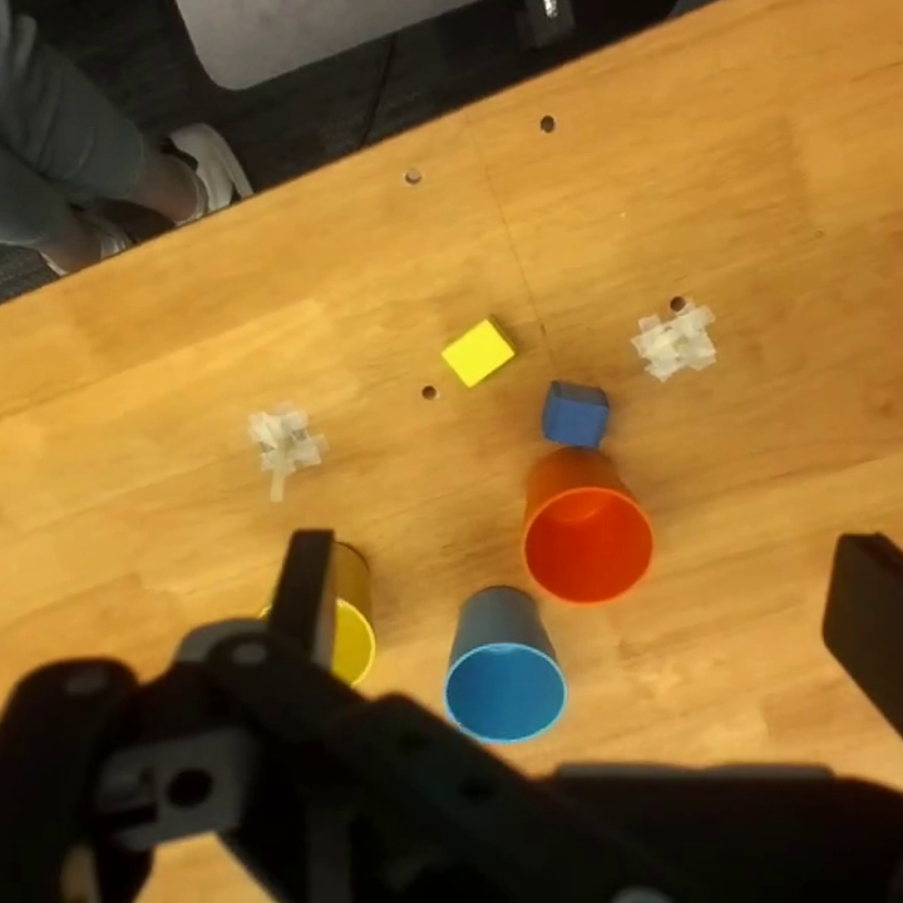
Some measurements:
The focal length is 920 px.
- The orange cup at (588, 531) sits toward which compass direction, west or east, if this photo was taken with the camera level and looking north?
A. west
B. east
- B
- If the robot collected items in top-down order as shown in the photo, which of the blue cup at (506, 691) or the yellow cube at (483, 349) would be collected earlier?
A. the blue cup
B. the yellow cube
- B
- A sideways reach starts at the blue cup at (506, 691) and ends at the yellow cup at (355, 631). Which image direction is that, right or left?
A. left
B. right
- A
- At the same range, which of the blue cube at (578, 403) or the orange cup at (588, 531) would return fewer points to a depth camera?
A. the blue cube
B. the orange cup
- A
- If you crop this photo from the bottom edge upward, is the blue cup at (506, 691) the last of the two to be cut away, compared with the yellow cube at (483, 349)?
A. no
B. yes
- A
